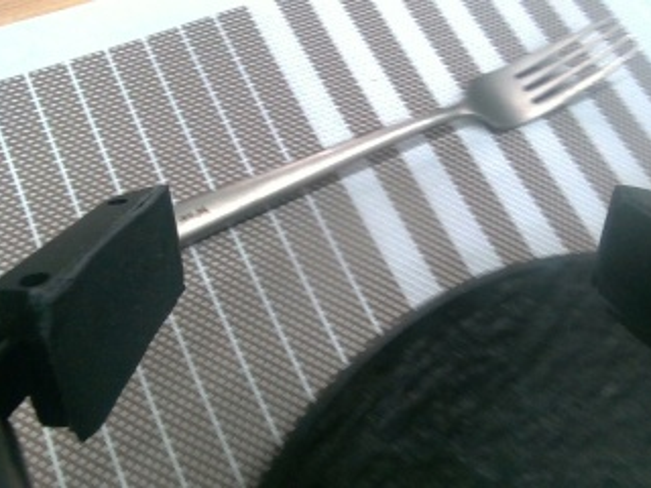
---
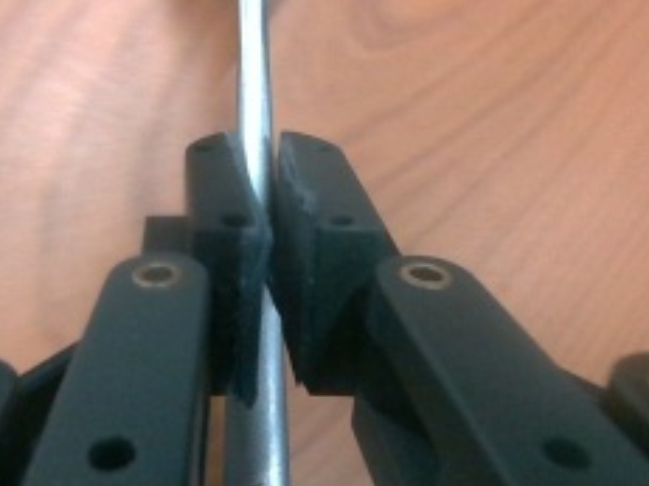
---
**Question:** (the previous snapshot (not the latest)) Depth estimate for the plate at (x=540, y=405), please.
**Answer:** The camera is 10.8 centimeters from the plate at (x=540, y=405).

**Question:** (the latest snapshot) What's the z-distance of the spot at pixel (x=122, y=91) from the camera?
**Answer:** I'd say 12.0 centimeters.

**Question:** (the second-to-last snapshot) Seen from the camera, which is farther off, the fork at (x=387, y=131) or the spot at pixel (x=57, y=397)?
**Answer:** The fork at (x=387, y=131), I'd say.

